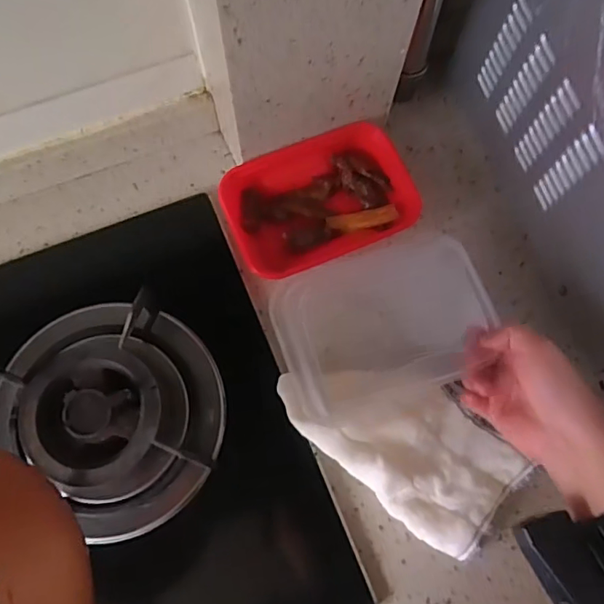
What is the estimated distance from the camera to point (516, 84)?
1.416 ft

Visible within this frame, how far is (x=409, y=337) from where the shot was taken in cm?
42.8

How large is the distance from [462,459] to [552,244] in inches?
8.09

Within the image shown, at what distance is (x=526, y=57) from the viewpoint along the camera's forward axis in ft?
1.35

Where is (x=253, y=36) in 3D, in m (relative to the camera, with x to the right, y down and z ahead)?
(-0.033, -0.181, 0.354)

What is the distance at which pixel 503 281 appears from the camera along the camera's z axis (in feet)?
1.66

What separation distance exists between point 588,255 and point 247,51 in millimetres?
308

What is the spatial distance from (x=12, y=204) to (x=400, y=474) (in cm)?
45.3

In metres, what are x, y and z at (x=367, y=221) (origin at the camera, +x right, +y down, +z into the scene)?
(0.064, -0.079, 0.511)

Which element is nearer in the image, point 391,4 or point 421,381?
point 391,4

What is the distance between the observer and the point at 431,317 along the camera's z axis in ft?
1.42

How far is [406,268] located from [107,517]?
32.5 centimetres

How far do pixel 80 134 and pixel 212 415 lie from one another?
0.29 metres

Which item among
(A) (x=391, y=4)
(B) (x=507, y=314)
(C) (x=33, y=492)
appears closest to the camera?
(C) (x=33, y=492)

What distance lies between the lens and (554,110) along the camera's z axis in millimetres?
398

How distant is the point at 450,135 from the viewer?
0.56 metres

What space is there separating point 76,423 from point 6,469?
0.14m

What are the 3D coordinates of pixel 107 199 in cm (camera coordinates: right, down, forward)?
(-19.7, -10.4, 52.5)

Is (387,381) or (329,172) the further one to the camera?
(329,172)

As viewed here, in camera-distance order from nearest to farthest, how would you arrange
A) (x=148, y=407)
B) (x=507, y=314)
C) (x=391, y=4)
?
(x=391, y=4) → (x=148, y=407) → (x=507, y=314)

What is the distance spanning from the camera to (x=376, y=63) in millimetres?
434

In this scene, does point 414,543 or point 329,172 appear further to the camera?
point 329,172

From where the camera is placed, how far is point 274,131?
18.46 inches
